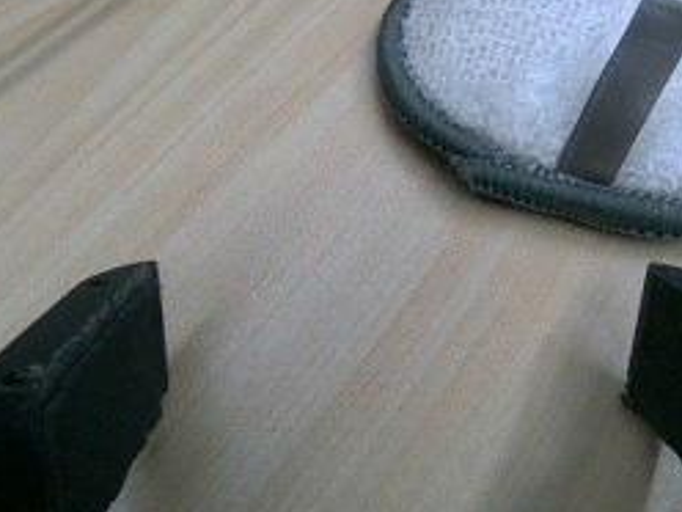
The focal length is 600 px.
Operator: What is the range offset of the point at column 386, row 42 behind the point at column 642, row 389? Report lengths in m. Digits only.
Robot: 0.045
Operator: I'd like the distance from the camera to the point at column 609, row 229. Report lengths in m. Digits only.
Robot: 0.120
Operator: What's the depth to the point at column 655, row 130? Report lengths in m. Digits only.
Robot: 0.117
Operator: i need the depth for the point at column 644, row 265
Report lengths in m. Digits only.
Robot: 0.116
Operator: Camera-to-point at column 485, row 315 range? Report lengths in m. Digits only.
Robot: 0.111
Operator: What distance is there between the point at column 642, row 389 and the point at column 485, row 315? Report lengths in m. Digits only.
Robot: 0.030
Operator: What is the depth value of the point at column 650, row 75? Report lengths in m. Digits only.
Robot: 0.108
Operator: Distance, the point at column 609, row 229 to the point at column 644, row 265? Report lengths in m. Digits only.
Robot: 0.010
